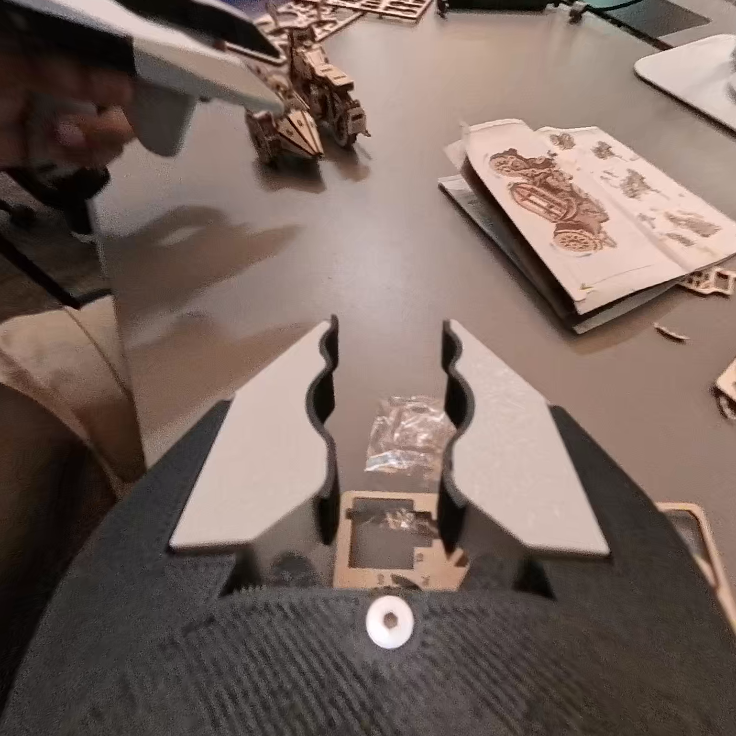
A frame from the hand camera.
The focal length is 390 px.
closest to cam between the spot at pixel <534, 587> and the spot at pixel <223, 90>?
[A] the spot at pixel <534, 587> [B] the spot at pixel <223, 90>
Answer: [A]
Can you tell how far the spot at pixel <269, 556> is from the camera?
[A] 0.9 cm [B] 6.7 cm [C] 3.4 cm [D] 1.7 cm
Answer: [B]
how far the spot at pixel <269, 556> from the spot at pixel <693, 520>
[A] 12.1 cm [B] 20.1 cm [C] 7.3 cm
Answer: [B]
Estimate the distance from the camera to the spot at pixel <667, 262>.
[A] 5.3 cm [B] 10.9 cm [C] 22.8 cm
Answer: [C]
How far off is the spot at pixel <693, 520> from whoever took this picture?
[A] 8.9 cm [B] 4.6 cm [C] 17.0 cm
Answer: [C]
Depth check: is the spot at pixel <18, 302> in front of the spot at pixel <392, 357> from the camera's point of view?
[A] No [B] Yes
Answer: [A]
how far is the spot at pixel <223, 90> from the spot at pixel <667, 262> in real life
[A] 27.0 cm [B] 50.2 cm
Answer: [A]
